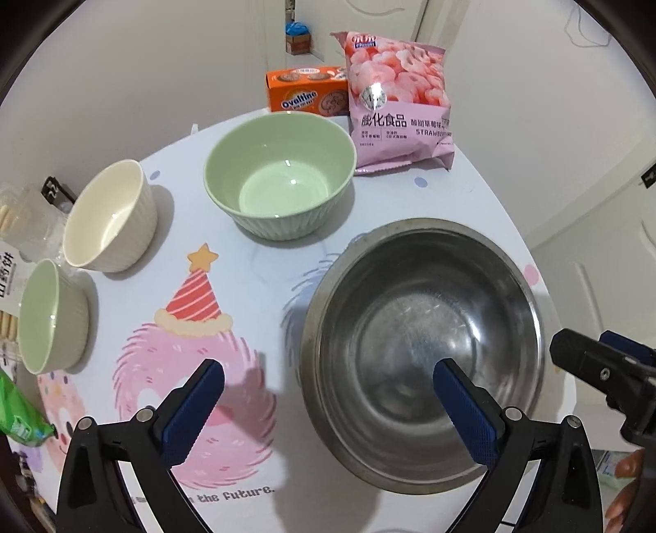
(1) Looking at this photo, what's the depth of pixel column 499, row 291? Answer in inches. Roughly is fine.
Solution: About 7 inches
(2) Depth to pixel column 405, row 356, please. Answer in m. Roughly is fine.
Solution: About 0.19 meters
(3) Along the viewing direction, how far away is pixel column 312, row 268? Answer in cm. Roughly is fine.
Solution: About 21 centimeters
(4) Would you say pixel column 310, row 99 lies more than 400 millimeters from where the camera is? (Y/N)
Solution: N
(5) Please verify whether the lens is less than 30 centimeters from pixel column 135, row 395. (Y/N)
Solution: Y
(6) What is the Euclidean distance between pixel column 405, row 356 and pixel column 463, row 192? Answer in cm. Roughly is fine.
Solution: About 19 centimeters
